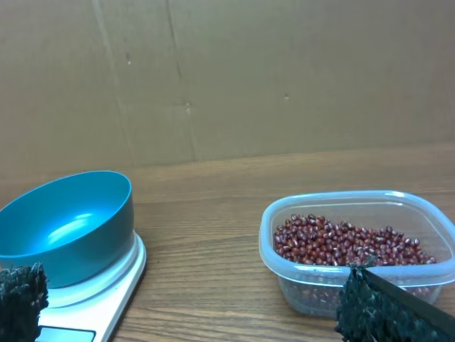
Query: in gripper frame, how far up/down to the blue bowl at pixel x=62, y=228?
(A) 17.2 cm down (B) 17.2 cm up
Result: A
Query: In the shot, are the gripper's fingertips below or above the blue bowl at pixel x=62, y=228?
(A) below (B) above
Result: A
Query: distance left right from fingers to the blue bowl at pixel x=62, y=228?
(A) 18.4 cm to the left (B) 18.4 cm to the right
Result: A
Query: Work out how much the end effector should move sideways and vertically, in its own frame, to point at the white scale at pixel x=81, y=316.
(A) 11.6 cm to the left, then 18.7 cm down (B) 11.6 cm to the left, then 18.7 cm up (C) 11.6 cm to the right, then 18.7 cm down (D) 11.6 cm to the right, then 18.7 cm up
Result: A
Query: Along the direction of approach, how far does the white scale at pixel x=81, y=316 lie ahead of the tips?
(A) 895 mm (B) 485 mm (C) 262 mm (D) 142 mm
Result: D
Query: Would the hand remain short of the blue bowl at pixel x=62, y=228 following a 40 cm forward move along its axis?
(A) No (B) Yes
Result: A
